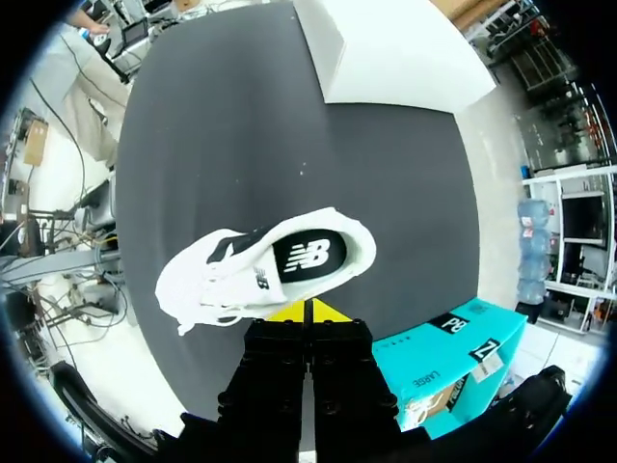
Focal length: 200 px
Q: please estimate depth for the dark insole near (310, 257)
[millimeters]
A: 242mm from the camera.
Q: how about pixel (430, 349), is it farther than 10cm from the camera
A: Yes.
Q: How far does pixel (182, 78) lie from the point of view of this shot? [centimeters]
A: Somewhere near 25.6cm.
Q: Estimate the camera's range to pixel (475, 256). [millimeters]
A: It's roughly 327mm from the lens.
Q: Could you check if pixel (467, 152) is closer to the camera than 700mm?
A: Yes.
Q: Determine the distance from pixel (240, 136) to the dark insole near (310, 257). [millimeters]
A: Just about 203mm.
